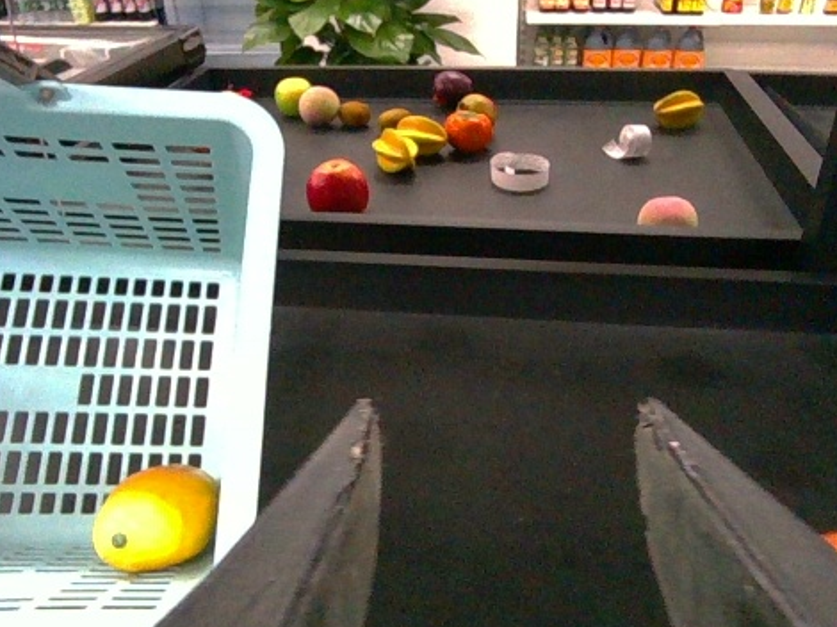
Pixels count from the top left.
Could you estimate how far the basket seen at (43, 179) is from the fingertips of the gripper? (Unit: centimetres) Format: JSON Answer: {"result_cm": 43.9}
